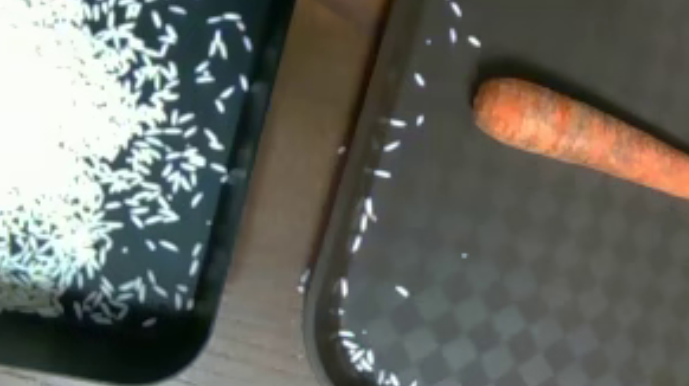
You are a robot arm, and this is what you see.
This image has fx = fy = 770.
| camera-to-surface at 318,228 distance | 320 millimetres |
| the surface at 209,55 z-depth | 312 millimetres |
| sensor-to-surface at 119,320 distance | 311 millimetres |
